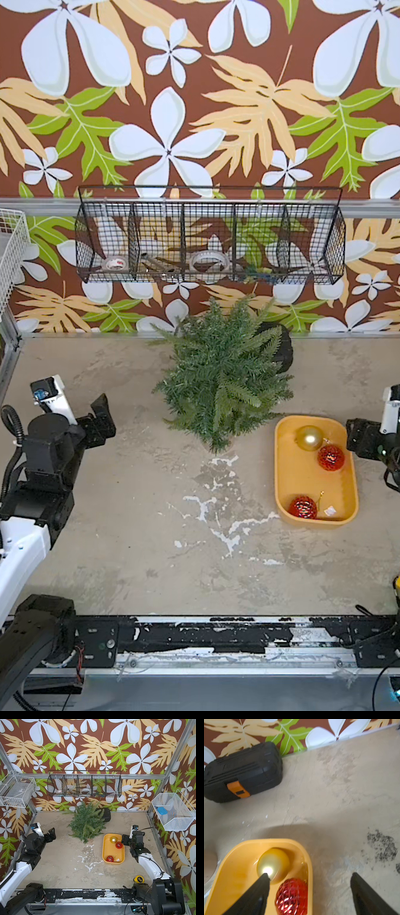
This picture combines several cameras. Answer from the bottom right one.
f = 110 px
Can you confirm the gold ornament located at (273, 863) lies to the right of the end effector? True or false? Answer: false
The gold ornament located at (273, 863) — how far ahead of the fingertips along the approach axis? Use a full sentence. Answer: The approach-axis offset between the TCP and the gold ornament located at (273, 863) is 6.9 cm.
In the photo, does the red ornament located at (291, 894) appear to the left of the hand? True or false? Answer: true
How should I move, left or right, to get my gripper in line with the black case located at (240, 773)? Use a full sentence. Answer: Aligning the TCP with the black case located at (240, 773) requires a shift to the left.
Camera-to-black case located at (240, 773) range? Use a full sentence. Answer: The distance from the camera to the black case located at (240, 773) comes out to 30.0 cm.
